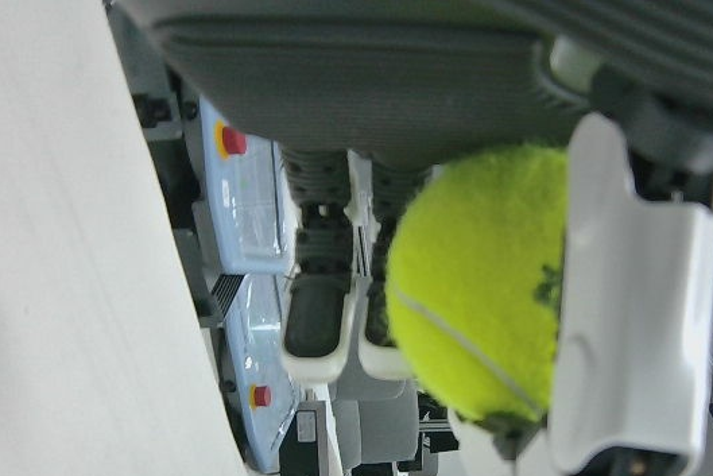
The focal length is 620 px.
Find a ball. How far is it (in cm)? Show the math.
Position in the image: (475, 267)
Endpoints: (465, 418), (482, 153)
Span in pixels = √((482 − 465)² + (418 − 153)²) = 266 px
Physical span ≈ 4.9 cm
Depth = focal length × physical span ÷ span in pixels = 620 × 4.9 ÷ 266 = 11.4 cm
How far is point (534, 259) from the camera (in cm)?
10.9
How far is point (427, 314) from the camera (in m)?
0.12
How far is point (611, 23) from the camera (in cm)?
6.1
